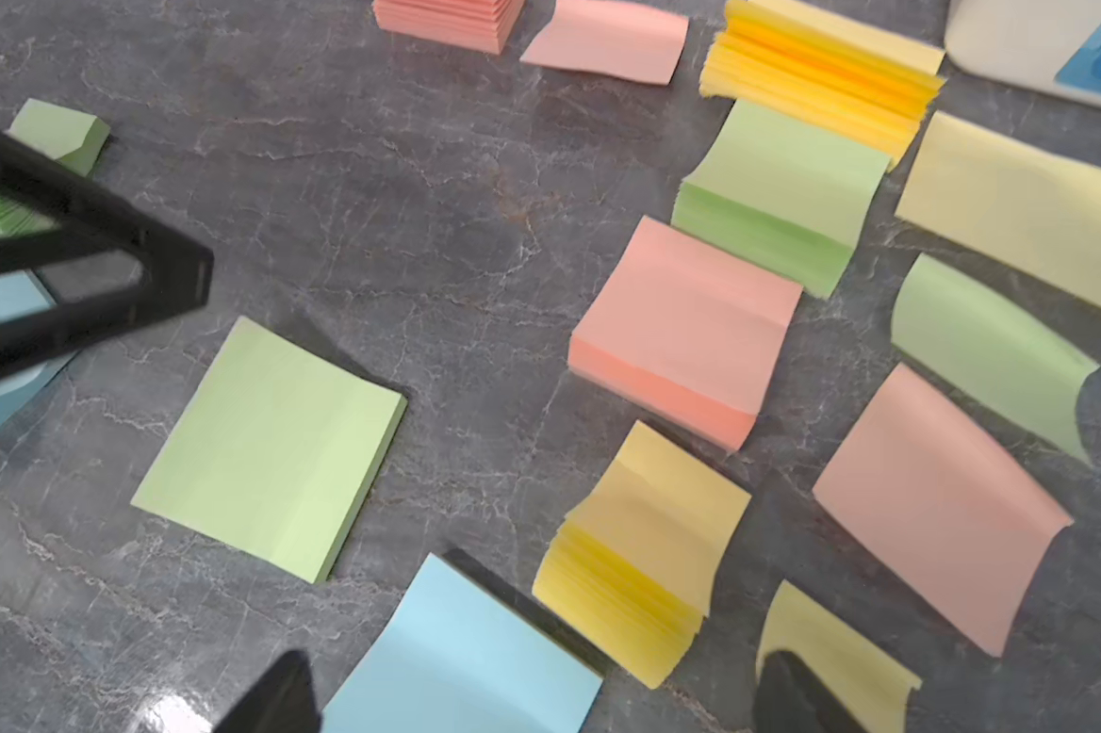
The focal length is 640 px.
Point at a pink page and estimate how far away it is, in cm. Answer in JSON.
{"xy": [920, 485], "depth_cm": 25.5}
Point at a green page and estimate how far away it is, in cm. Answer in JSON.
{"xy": [266, 465], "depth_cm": 27.7}
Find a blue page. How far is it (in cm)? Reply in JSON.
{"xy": [454, 716], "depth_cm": 22.7}
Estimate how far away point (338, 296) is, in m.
0.318
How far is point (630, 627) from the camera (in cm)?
21.0
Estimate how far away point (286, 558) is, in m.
0.263
